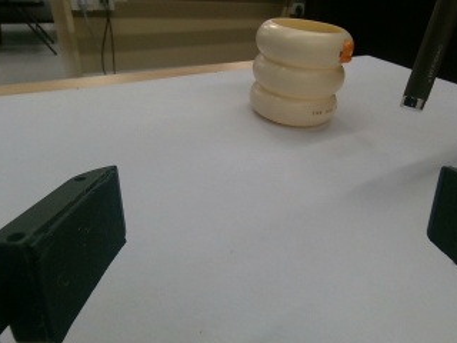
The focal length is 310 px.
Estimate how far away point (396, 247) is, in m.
0.210
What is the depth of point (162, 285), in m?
0.170
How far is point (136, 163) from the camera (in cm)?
26.2
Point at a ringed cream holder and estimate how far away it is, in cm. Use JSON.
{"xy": [306, 46], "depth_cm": 29.7}
